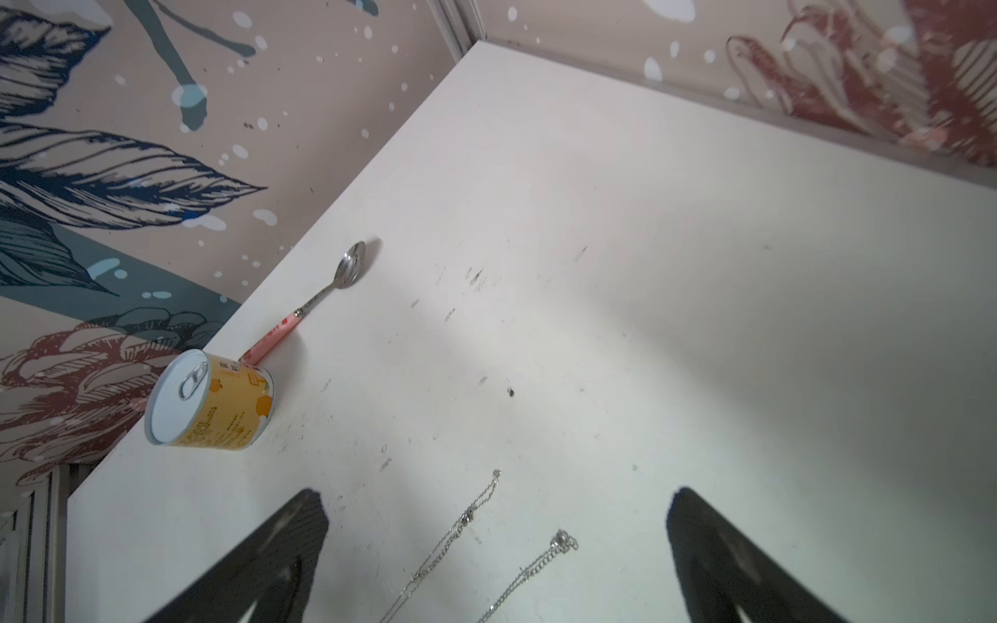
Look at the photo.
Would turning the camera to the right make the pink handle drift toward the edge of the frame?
yes
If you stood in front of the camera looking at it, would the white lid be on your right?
yes
